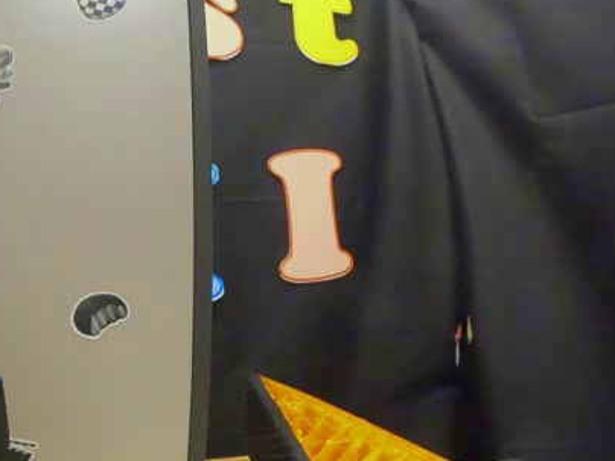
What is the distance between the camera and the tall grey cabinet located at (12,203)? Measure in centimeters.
33.1 cm

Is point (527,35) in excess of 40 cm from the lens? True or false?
True

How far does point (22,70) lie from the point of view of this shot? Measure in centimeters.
33.2 cm

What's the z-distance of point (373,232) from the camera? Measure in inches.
40.7 in

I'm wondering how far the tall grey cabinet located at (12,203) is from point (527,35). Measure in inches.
36.8 in

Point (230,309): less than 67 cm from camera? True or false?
False

